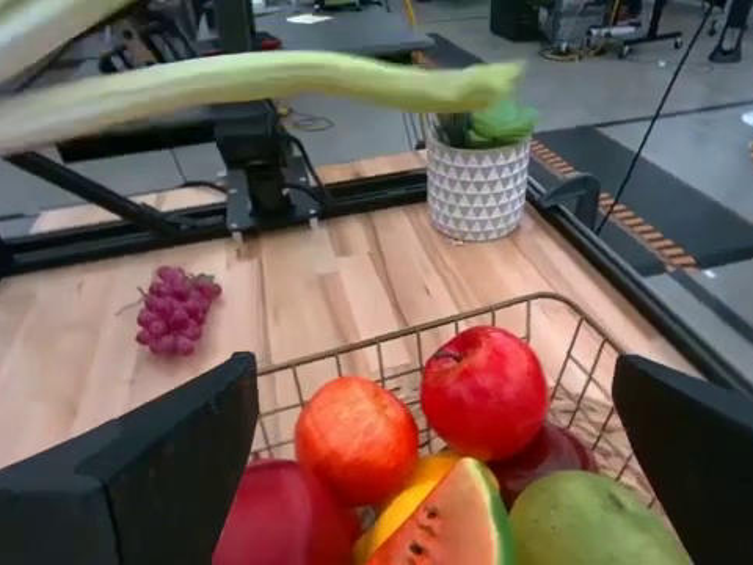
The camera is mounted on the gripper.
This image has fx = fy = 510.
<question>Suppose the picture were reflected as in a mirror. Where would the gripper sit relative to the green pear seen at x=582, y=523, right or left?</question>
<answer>right</answer>
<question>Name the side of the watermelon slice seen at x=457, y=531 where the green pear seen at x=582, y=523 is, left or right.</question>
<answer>right</answer>
